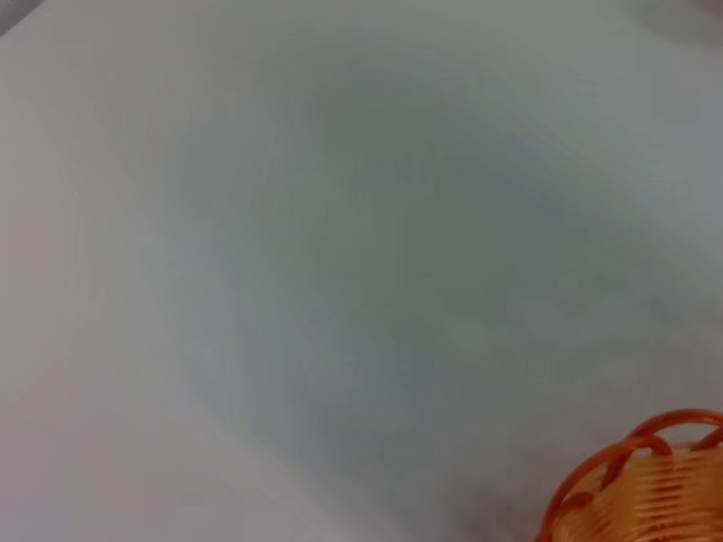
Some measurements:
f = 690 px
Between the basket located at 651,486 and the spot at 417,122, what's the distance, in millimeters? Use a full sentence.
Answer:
The segment joining the basket located at 651,486 and the spot at 417,122 has a length of 151mm.
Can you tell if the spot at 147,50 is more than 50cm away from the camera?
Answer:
Nope
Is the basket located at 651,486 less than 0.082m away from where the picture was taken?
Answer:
Nope
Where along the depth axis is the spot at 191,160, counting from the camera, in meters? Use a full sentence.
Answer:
The spot at 191,160 appears at a camera distance of 0.261m.
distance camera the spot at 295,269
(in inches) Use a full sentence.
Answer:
In this image, the depth of the spot at 295,269 is roughly 9.6in.
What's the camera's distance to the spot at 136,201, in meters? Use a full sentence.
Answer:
The spot at 136,201 has a depth from the camera of 0.254m.
